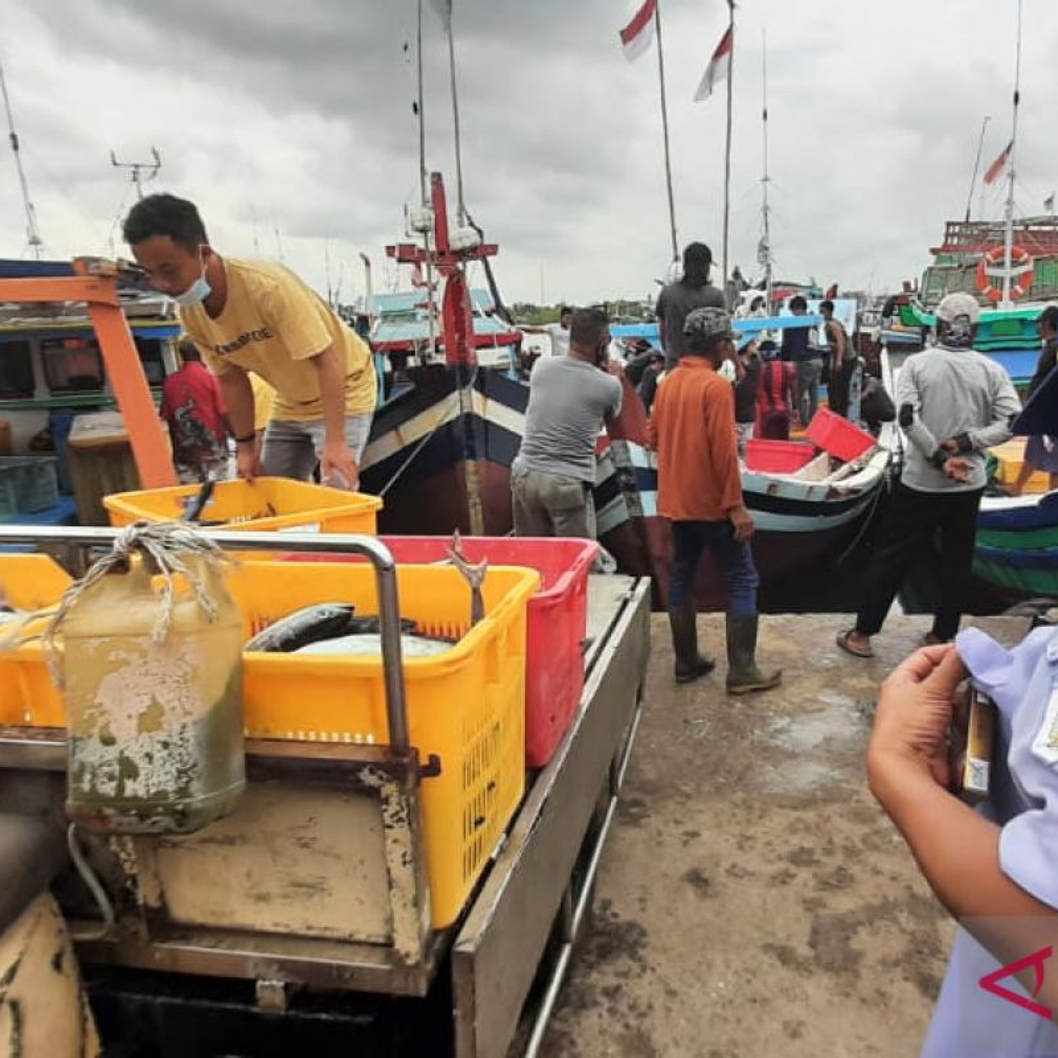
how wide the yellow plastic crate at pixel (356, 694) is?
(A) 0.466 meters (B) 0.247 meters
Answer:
A
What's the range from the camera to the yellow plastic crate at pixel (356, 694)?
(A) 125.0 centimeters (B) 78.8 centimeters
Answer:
A
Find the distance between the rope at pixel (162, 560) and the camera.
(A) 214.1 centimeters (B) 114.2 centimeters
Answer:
B
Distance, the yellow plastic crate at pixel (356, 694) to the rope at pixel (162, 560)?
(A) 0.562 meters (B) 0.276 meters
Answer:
B
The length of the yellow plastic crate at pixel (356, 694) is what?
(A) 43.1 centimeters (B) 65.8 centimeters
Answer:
B
